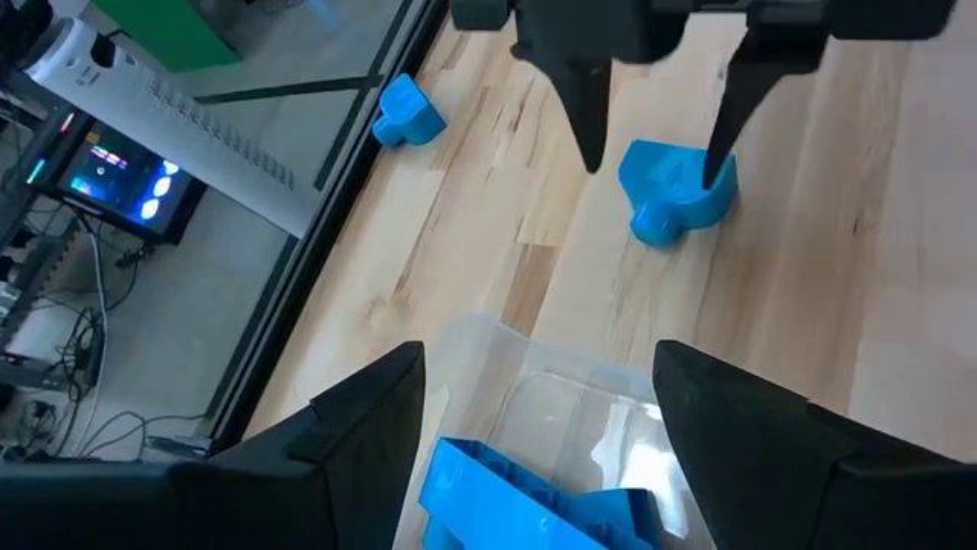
* **tool tip to the small one-stud blue block at (660, 173) along axis (meters):** 0.203
* **shift to point the jaws at the small one-stud blue block at (660, 173) (meters):** 0.089 right and 0.014 up
